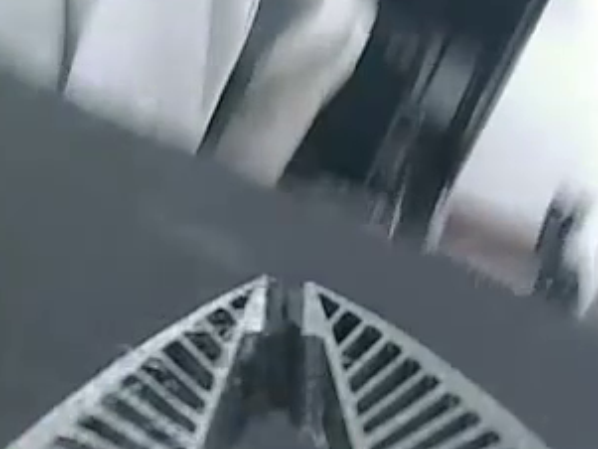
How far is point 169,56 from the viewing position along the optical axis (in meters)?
1.074

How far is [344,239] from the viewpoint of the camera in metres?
0.547

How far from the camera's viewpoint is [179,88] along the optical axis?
109.6 cm

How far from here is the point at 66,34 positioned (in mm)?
1155

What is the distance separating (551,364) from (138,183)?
0.259m

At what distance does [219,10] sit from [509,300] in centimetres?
65.6

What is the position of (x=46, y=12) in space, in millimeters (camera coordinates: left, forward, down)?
(318, 1138, -267)

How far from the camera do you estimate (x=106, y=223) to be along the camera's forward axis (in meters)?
0.500

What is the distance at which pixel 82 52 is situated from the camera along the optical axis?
1095mm

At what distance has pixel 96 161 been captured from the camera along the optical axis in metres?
0.541

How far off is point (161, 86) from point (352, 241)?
60.6cm

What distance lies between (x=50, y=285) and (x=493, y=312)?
24.9 cm

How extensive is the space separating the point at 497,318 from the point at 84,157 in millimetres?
262

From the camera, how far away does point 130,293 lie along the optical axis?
46.5cm

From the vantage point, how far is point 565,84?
1389 millimetres

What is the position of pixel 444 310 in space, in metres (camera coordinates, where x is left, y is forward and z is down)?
(-0.083, 0.520, 0.050)

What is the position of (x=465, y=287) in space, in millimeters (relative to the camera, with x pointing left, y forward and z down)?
(-101, 544, 38)
